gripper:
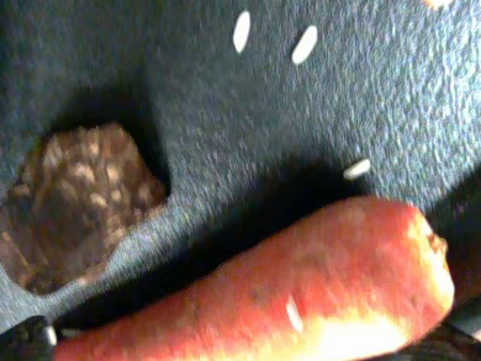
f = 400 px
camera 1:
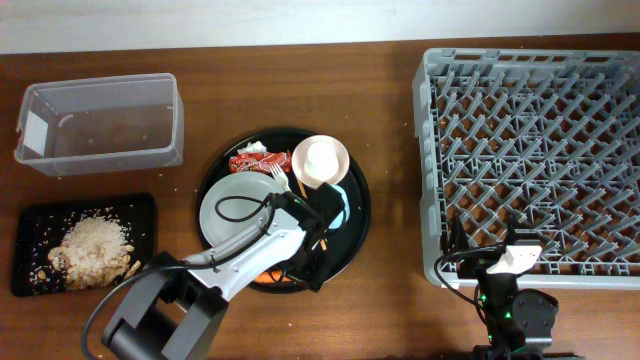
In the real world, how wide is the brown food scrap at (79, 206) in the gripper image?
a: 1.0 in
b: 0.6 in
a
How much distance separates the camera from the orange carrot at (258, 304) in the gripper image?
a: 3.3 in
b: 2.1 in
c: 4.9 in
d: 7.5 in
a
